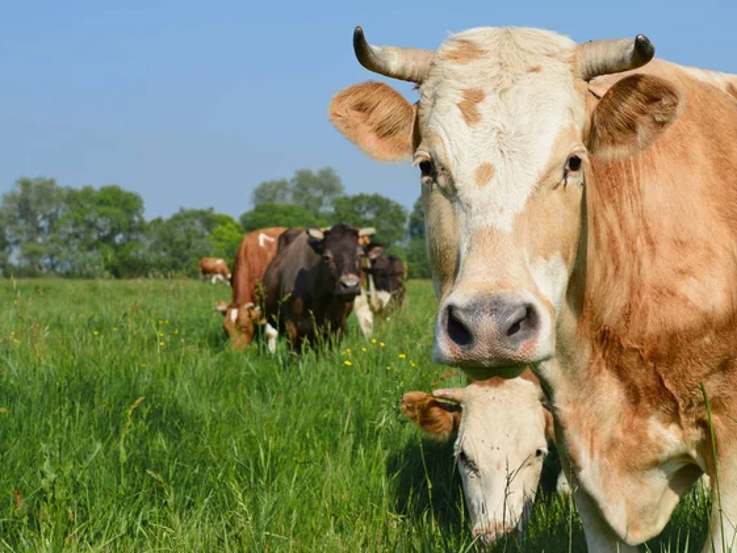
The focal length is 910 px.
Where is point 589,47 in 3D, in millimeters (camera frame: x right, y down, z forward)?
(786, -814, 3249)

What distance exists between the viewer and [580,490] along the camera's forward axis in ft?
12.4

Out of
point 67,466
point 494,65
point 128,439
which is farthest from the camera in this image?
point 128,439

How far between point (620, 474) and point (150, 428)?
2.82 metres

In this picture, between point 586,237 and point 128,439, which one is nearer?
point 586,237

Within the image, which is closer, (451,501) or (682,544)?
(682,544)

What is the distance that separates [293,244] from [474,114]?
9600mm

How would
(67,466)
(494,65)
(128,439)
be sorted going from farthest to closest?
(128,439) > (67,466) > (494,65)

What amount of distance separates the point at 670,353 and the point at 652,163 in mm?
758

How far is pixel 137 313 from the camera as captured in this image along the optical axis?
32.0 ft

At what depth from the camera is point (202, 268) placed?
97.2ft

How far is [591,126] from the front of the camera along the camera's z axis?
3320mm

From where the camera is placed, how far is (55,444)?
454 centimetres

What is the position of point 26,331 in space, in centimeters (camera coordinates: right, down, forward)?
(-283, 46, 752)

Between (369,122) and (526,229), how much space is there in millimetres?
1029

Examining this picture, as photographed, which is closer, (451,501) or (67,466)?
(67,466)

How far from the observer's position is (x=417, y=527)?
4582 mm

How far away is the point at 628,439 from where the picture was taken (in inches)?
139

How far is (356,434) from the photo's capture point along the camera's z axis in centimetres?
557

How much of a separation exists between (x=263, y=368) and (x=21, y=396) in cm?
225

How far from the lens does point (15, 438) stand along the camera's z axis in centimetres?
468

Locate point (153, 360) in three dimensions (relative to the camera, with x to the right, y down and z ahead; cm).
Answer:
(-160, 62, 675)

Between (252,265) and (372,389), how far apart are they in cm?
776
